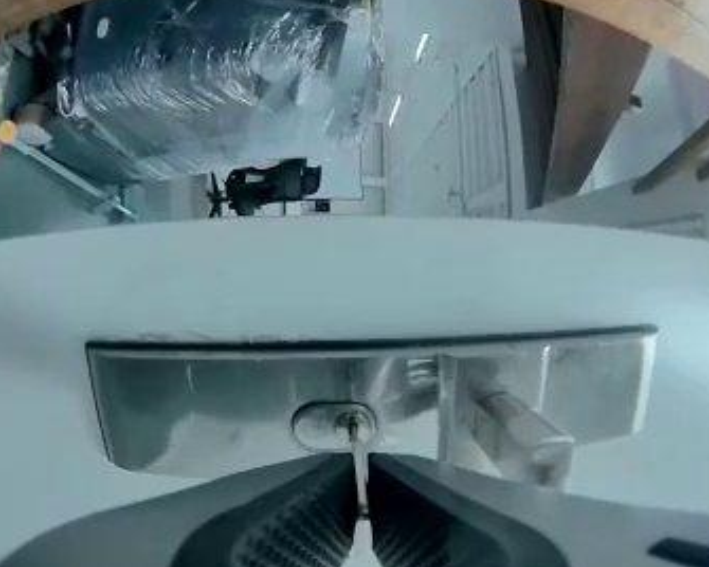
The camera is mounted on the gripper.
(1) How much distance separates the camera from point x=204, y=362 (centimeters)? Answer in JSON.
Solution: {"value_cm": 14.1}
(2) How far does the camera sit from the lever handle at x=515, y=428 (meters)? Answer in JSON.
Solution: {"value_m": 0.127}
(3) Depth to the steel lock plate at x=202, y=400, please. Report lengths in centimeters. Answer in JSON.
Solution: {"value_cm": 14.2}
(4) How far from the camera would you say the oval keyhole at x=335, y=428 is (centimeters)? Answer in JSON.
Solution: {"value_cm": 14.5}
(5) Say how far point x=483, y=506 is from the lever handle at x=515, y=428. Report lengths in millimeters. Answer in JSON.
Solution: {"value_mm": 79}
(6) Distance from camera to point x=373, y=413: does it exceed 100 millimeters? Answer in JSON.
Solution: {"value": true}
